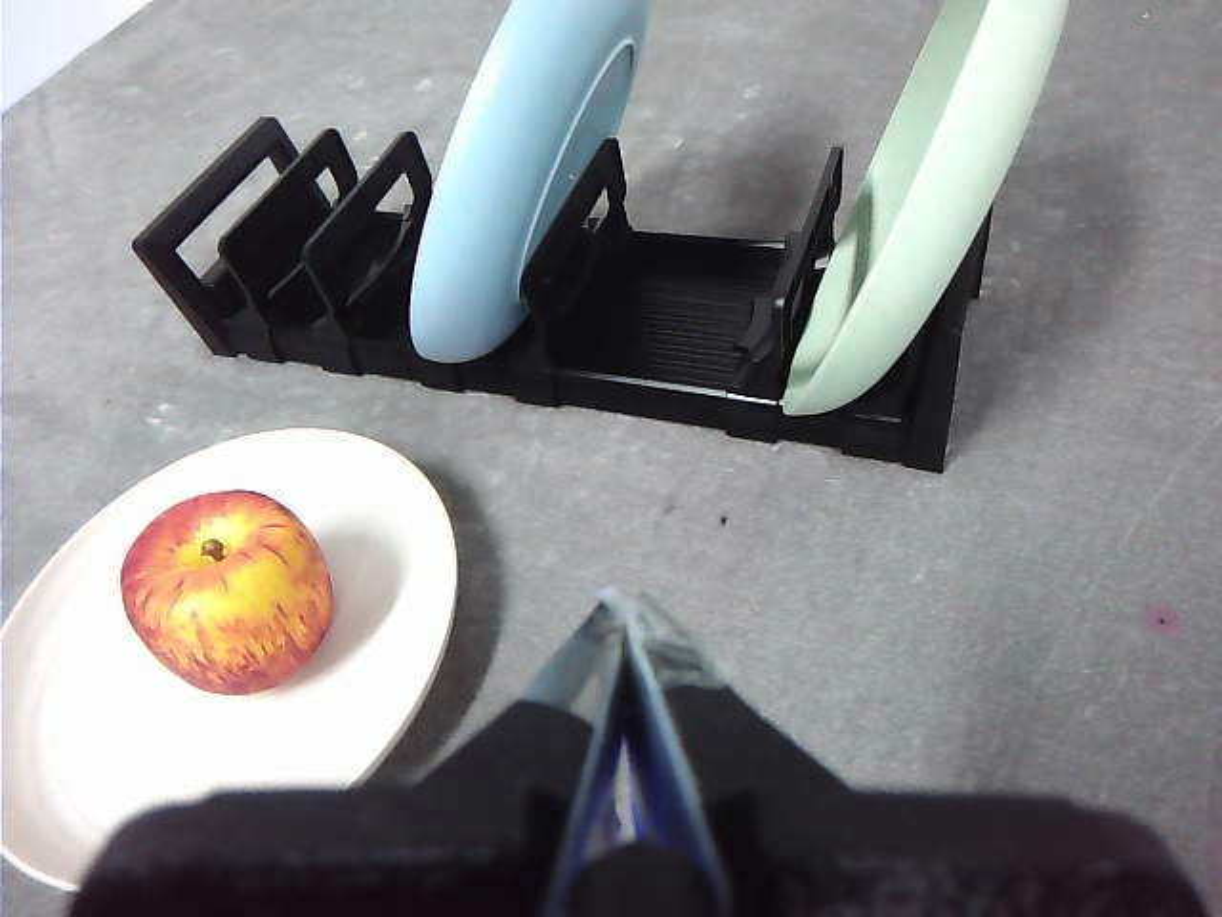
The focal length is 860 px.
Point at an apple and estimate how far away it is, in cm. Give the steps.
Position in the image: (226, 581)
Opposite edges: (156, 517), (302, 663)
Apparent span = sqrt((302 - 156)**2 + (663 - 517)**2) = 206 px
Physical span ~ 8.0 cm
Distance = focal length * physical span / apparent span = 860 * 8.0 / 206 = 33.4 cm
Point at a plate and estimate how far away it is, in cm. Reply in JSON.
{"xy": [111, 736], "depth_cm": 34.4}
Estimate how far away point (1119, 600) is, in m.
0.306
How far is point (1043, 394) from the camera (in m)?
0.367
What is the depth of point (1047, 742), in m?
0.282
